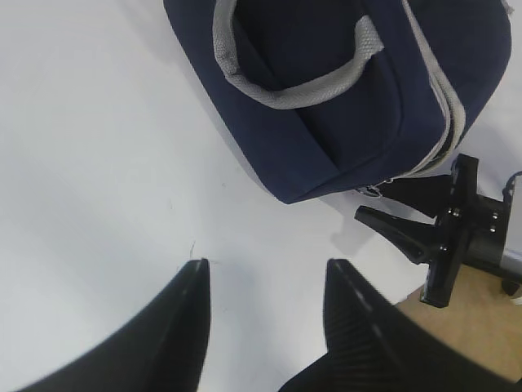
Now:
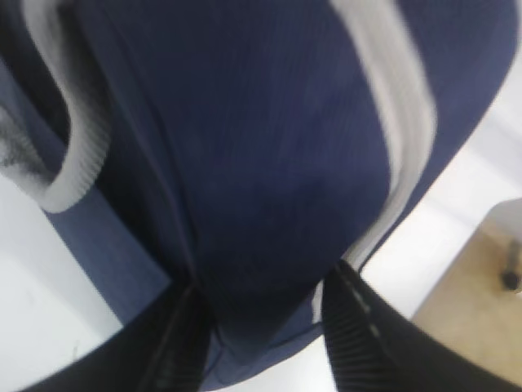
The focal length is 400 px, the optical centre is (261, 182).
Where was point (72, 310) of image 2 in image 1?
[193, 225]
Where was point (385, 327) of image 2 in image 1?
on the gripper
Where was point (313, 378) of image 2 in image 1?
hidden
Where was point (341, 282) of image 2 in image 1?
on the gripper
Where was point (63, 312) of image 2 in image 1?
[187, 224]
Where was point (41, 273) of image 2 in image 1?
[177, 195]
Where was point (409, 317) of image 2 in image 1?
[415, 289]
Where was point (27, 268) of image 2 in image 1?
[169, 190]
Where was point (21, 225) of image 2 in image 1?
[169, 160]
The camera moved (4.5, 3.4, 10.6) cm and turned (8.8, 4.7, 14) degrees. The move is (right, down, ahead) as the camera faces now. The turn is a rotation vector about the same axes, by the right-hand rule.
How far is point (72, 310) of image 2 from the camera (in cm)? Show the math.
Same point in image 1: (193, 225)
Lens distortion: small
Without the rotation = (193, 225) rotated by (-8.8, -4.7, -14) degrees = (177, 310)
Disparity in x = 177 - 72 = 105 px
Pixels from centre = 177 - 261 = -84 px
Depth = (focal length * move right - pixels from centre * move ahead) / disparity = (400 * 4.5 - (-84) * 10.6) / 105 = (1800 - (-890.4)) / 105 = 2690.4 / 105 = 25.6 cm
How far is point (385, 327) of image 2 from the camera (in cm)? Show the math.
Same point in image 1: it moves with the camera, so can't triangulate
Estimated depth: about 8.1 cm
